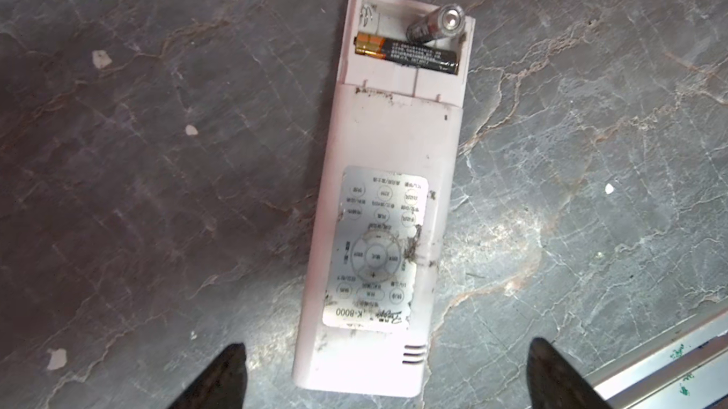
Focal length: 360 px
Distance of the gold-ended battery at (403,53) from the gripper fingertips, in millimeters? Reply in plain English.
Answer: Straight-line range from the fingertips to the gold-ended battery at (403,53): 106 mm.
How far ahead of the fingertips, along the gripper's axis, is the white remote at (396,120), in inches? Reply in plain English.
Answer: The axial distance from the jaws to the white remote at (396,120) is 3.1 in.
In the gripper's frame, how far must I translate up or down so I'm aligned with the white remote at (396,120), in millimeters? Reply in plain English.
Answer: The up/down move of the end effector in its own frame that lines it up with the white remote at (396,120) is 33 mm up.
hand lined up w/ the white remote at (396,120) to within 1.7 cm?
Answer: No
